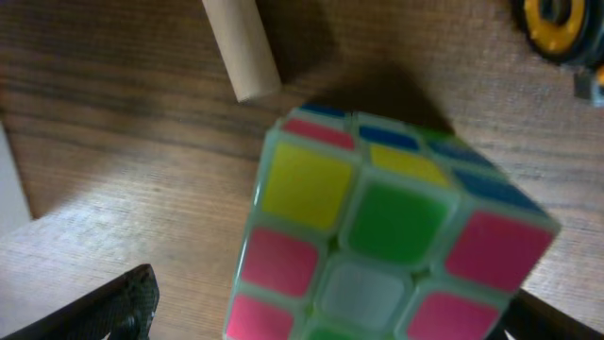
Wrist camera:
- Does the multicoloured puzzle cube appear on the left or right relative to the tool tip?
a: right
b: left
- a
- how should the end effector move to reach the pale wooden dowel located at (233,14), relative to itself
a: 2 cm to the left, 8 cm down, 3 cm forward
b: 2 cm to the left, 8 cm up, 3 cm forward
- b
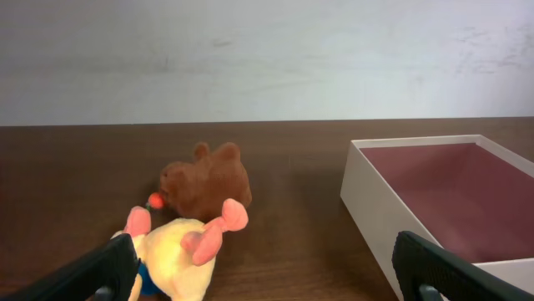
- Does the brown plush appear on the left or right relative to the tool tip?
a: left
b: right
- a
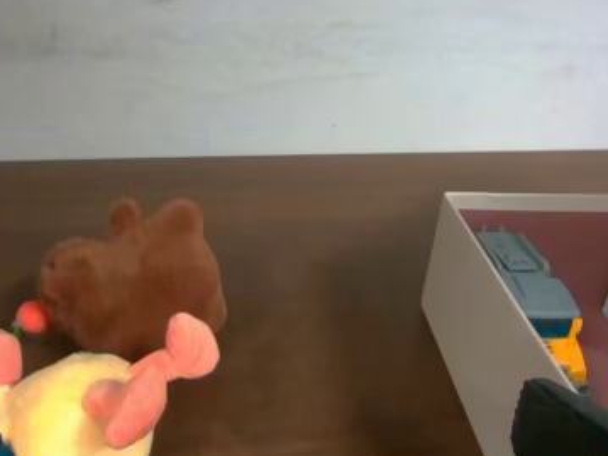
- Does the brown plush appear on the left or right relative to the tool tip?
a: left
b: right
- a
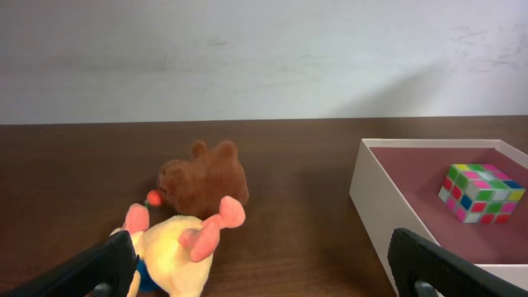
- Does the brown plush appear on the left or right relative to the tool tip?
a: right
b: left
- b
